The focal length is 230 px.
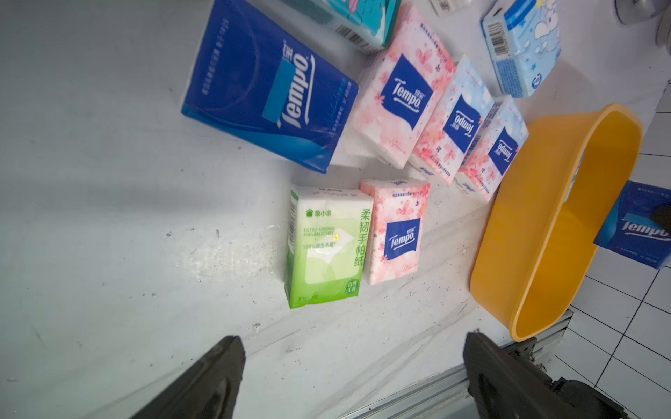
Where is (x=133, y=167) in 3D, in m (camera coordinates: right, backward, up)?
(-0.104, -0.116, 0.020)

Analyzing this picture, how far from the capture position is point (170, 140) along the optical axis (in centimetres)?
12.0

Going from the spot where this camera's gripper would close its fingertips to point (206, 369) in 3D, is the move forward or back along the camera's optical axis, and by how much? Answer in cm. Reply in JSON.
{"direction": "back", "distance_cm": 2.2}

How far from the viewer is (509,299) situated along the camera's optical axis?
24.6cm

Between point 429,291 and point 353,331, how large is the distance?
100 millimetres

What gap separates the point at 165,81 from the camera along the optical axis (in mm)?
112

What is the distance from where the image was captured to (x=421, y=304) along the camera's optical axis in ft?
0.892

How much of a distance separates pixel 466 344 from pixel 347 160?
12.0 centimetres

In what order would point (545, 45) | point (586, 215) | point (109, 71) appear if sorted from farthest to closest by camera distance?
1. point (586, 215)
2. point (545, 45)
3. point (109, 71)

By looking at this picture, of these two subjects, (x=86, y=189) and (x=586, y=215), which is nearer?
(x=86, y=189)

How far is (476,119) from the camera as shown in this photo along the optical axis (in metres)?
0.171

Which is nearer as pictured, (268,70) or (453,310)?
(268,70)

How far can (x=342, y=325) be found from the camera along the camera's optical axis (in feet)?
0.725

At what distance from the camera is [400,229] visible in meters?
0.173

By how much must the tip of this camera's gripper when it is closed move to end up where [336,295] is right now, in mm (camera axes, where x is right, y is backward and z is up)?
(-5, -71, -7)

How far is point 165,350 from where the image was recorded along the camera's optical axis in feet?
0.497

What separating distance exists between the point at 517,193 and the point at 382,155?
181 millimetres

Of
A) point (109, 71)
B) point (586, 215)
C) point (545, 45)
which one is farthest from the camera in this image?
point (586, 215)

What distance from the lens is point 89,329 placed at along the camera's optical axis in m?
0.128

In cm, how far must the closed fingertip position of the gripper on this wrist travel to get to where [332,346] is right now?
14.9

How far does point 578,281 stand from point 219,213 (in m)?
0.409

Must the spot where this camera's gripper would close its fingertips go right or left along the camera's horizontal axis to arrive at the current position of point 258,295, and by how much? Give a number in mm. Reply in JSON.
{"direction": "left", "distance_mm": 62}

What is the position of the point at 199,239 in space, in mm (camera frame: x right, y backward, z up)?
(-86, -141, -17)

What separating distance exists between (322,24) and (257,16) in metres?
0.042

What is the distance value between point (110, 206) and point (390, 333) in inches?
10.13

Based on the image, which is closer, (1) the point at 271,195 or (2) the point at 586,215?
(1) the point at 271,195

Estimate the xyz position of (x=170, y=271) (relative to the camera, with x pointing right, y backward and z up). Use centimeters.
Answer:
(-10.2, -13.9, -3.4)
